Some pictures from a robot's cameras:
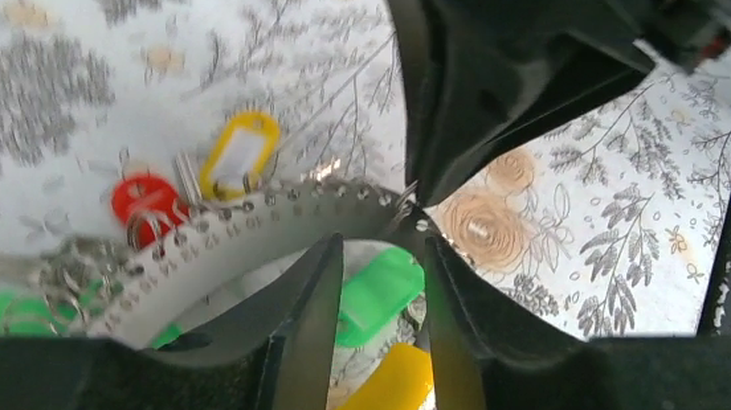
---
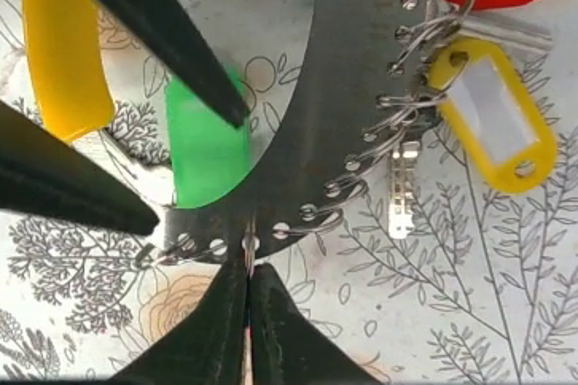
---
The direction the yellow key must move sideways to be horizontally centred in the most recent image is left.
